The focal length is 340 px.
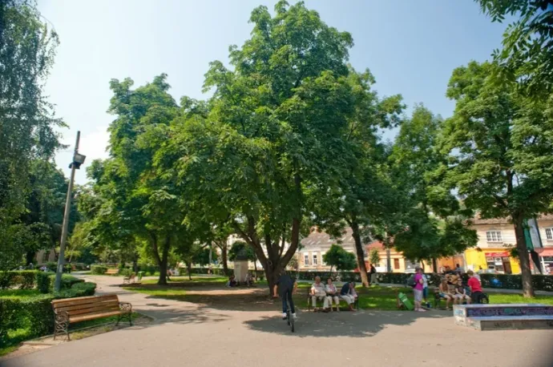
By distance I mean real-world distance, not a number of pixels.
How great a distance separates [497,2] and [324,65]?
1066 cm

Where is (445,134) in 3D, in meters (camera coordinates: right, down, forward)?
(10.32, -3.01, 20.66)

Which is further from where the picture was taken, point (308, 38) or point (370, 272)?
point (370, 272)

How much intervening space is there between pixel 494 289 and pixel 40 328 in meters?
27.0

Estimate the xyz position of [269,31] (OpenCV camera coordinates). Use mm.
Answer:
(-333, -7418, 16500)

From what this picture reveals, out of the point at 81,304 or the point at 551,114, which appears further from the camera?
the point at 551,114

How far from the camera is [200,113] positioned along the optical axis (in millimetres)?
15961

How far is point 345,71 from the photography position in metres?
16.7

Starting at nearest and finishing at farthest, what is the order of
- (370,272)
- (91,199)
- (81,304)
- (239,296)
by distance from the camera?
(81,304), (239,296), (91,199), (370,272)

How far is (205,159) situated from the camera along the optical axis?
10.5 m

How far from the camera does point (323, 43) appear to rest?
1599cm

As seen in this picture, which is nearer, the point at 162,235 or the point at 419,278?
the point at 419,278

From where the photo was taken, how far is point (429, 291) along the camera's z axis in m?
21.8

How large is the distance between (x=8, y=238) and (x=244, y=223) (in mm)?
12965

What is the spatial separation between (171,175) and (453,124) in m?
16.4

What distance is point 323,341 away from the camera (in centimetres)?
838

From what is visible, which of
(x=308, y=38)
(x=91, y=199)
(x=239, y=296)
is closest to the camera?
(x=308, y=38)

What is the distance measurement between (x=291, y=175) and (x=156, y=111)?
8.87 metres

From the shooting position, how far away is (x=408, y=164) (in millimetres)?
24500

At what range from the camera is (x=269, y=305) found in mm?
15367

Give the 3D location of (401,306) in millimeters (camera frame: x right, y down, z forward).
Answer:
(5239, 5138, 14109)

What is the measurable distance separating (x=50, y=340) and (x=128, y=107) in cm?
1853

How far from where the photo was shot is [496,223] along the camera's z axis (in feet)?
149
